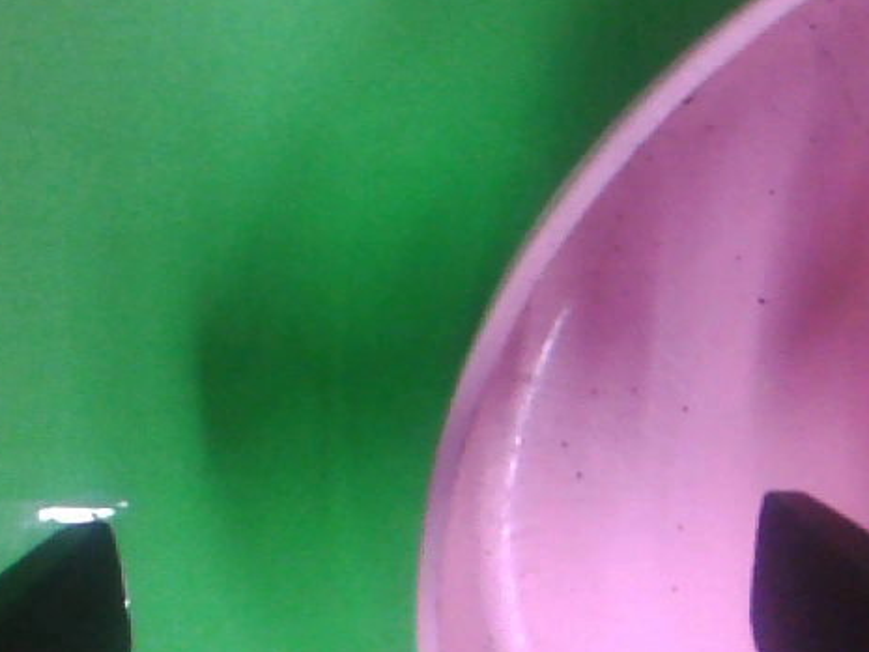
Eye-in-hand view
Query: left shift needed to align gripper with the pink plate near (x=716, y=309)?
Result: no
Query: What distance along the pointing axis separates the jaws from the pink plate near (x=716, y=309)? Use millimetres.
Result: 30
